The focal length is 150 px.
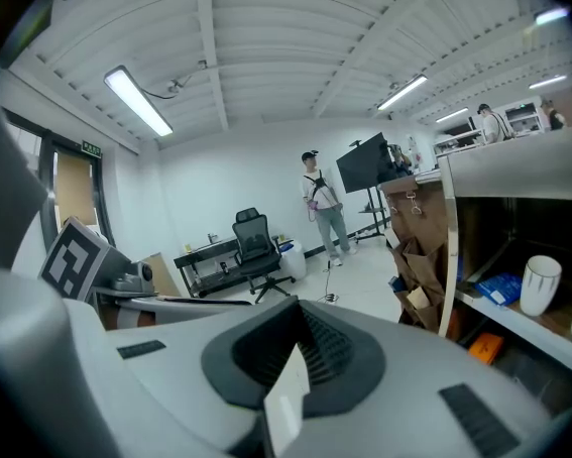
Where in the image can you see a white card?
[287, 388]

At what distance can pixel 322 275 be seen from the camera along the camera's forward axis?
6.413 feet

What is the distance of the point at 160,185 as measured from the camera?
2.160 metres

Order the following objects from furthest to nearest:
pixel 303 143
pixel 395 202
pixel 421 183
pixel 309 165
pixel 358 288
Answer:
pixel 303 143 → pixel 309 165 → pixel 358 288 → pixel 395 202 → pixel 421 183

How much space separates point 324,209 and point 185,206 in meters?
2.206

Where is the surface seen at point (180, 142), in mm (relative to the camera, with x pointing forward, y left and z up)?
(2177, 1891, 1488)

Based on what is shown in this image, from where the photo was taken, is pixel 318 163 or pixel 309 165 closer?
pixel 309 165

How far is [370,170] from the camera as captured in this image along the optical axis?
1.945 metres

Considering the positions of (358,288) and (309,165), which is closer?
(358,288)

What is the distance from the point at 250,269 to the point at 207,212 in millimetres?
1302

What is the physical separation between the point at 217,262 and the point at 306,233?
1530 mm

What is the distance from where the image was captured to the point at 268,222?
249.4 centimetres

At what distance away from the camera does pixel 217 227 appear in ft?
7.765

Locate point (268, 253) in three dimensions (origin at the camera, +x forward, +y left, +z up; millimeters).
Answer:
(1995, 227, -326)

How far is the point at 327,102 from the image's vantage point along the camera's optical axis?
81.65 inches

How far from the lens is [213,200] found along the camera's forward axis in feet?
7.663

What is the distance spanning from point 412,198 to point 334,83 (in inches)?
101.60

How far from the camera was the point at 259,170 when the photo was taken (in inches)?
95.72
